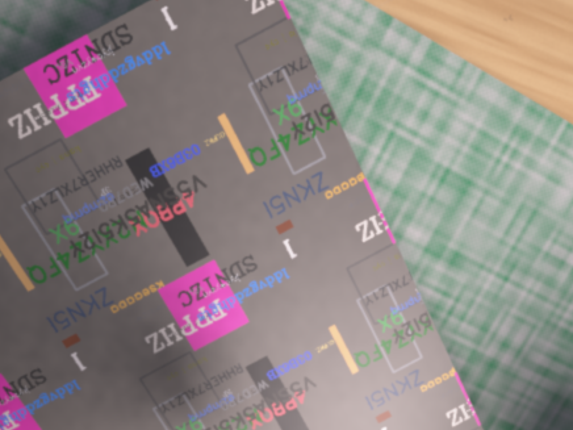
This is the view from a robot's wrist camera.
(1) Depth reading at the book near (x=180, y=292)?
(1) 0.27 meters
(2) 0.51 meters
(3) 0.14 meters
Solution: 3
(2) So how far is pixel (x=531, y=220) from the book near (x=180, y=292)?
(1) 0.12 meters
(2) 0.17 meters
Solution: 1
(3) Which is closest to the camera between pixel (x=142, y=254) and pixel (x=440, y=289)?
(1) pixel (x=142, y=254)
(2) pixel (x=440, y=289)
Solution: 1
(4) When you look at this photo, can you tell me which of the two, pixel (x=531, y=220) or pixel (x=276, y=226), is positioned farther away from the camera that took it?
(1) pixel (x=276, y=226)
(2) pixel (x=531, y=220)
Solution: 2
